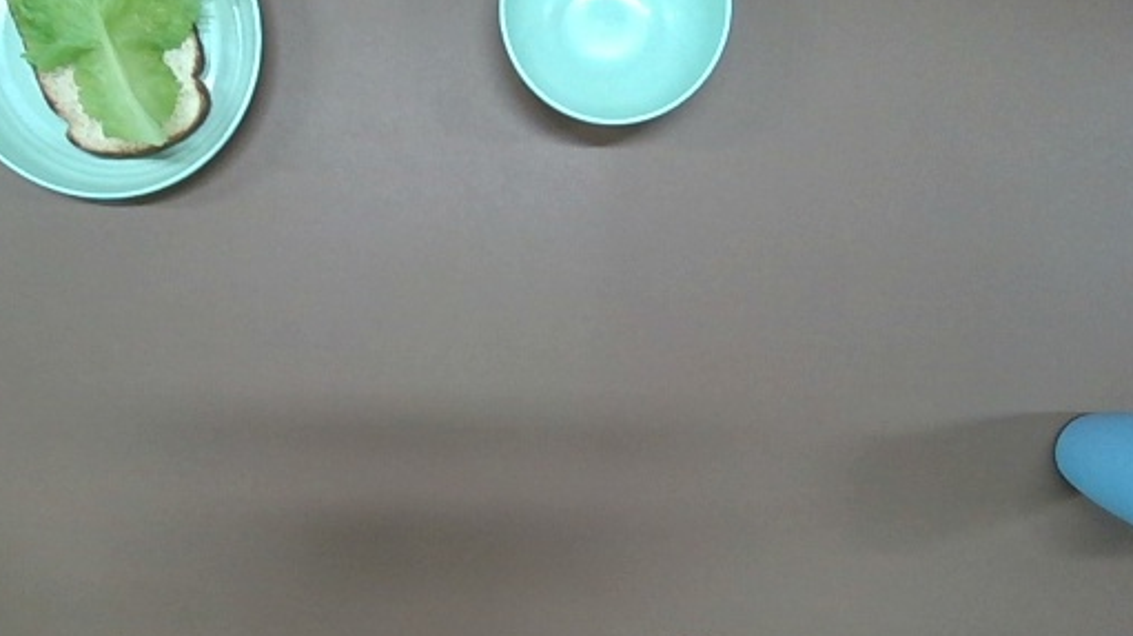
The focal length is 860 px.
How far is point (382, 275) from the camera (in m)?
0.57
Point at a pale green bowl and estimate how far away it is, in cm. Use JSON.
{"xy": [613, 1], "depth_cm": 53.4}
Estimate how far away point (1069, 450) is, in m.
0.57
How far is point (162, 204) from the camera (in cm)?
56.0
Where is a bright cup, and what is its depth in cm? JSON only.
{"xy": [1111, 455], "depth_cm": 52.8}
